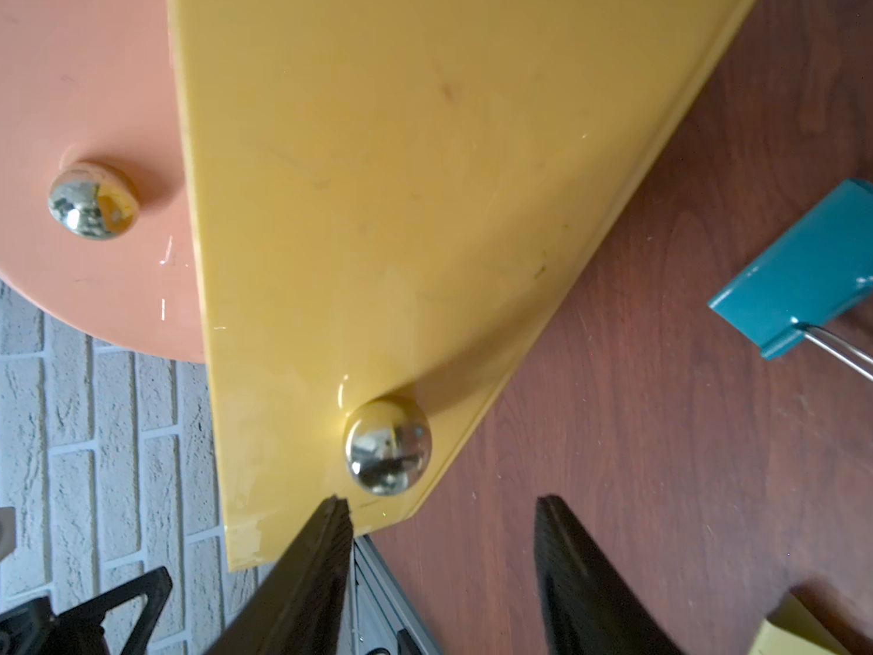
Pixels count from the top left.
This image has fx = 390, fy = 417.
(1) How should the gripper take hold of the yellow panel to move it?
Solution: Close the fingers gently around its round metal knob and pull slowly and straight.
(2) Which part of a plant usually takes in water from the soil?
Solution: The roots
(3) How far is the peach drawer @ 53,105 from my fingertips? Roughly is fine.
Solution: It's 18 centimeters.
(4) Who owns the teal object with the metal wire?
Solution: The photo doesn't show who owns it, so I can't tell.
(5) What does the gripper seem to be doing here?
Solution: It seems to be reaching toward a shiny knob, perhaps to open or close a drawer.
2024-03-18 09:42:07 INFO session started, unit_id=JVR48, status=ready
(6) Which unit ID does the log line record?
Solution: The log line records the unit ID JVR48.
